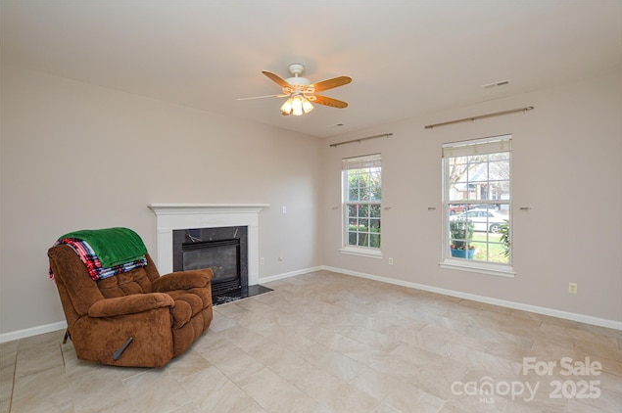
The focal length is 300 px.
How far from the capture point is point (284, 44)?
100 inches

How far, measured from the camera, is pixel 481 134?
3994 millimetres

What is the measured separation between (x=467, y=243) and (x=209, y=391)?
365 cm

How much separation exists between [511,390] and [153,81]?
423cm

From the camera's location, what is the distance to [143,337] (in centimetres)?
231

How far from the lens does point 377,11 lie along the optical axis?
7.05 feet

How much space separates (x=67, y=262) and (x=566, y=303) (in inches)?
193

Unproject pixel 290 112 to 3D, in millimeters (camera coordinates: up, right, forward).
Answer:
(947, -206, 3054)

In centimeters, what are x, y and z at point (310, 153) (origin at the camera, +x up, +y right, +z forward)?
(101, -2, 577)

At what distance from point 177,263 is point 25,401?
2.15 meters

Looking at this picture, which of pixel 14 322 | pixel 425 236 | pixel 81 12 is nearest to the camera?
pixel 81 12

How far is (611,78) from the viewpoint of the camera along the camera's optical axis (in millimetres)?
3154

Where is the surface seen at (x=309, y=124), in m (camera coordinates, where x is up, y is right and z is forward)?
(1.36, -0.03, 5.05)

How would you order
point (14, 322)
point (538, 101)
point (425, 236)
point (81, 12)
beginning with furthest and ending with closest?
point (425, 236)
point (538, 101)
point (14, 322)
point (81, 12)

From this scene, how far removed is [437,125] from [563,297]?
259cm

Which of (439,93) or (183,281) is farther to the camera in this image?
(439,93)

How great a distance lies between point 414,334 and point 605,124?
2953 millimetres

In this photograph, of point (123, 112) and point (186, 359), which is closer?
point (186, 359)

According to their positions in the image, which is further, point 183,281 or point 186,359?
point 183,281

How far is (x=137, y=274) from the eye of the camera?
3.01m

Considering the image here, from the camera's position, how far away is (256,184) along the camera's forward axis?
16.2 feet

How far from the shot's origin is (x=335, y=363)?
2444mm

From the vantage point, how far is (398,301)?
398 cm
